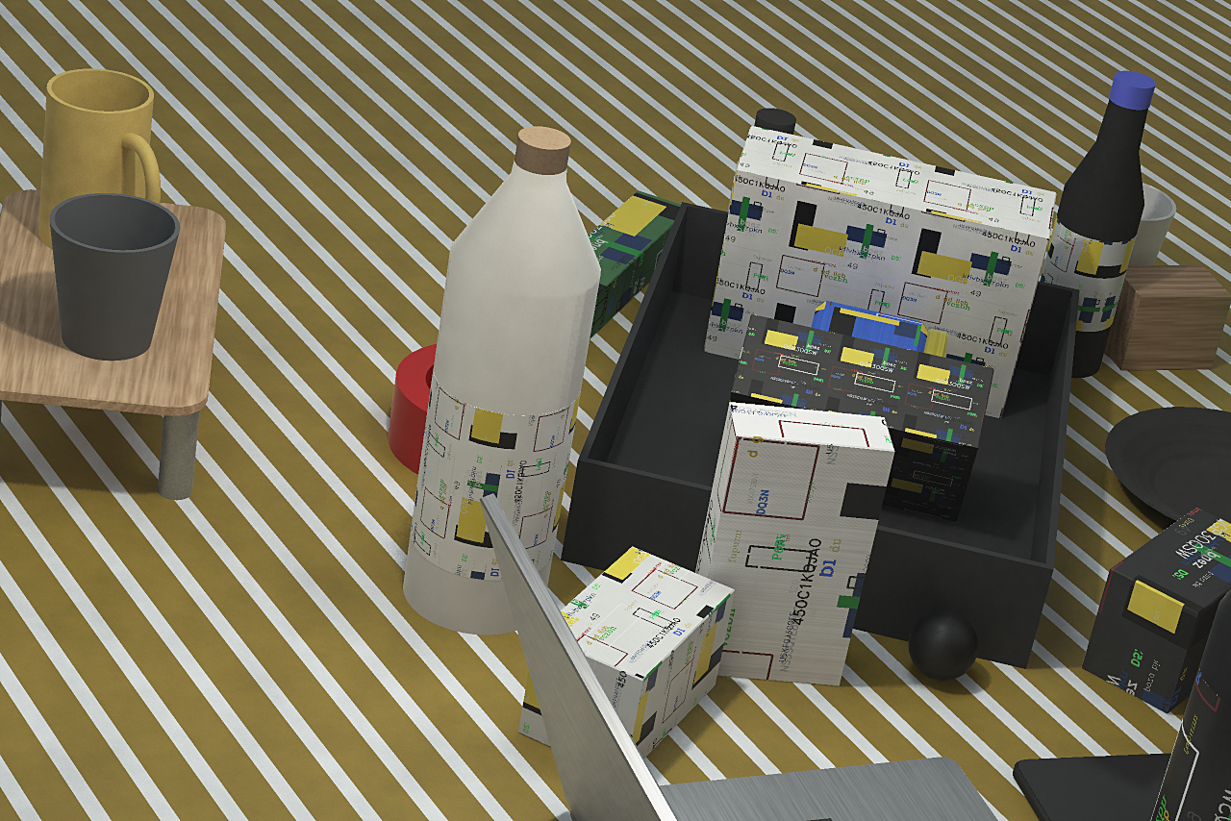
Q1. The spot at (x=1071, y=492) from the cup near (x=111, y=271), distance?
A1. Close to 0.69 metres.

Q2. For the cup near (x=111, y=271) and the block near (x=1168, y=318), which is farther from the camera?
A2. It would be the block.

Q3. What's the camera's distance to the box near (x=1162, y=610)?
A3. About 1.72 metres from the camera.

Q4. How far off is the spot at (x=1071, y=492) from whoever took this picture?
A4. Looks like 1.96 metres.

Q5. Which one is more distant from the lens: the spot at (x=1106, y=812) or the spot at (x=690, y=455)?
A5. The spot at (x=690, y=455) sits farther back.

Q6. Could you tell me how far apart the box near (x=1162, y=610) and the spot at (x=1106, y=812) really are?
A6. Around 0.15 metres.

Q7. camera distance: the spot at (x=1050, y=434) less than the spot at (x=438, y=559)?
A7. No.

Q8. Can you tell how far the spot at (x=1184, y=665) is from the camera?
A8. The camera is 1.73 metres from the spot at (x=1184, y=665).

